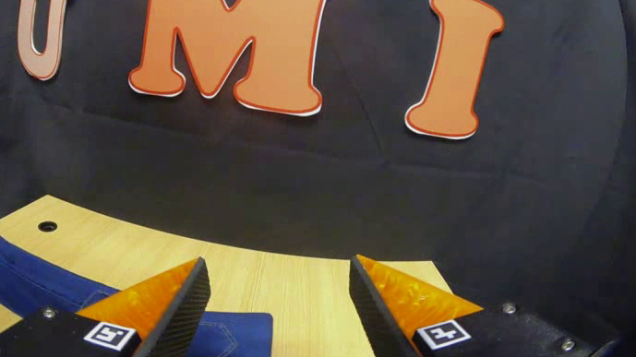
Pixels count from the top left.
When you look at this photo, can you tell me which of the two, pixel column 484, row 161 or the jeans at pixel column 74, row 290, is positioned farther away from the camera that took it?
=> Pixel column 484, row 161 is the more distant one.
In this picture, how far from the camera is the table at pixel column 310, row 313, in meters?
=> Estimated at 0.568 m.
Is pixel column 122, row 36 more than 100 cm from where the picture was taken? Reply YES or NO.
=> NO
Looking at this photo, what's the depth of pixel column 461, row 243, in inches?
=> Around 28.8 in.
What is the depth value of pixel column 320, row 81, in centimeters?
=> Roughly 49.8 cm.
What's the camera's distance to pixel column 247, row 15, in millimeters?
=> 424 mm.
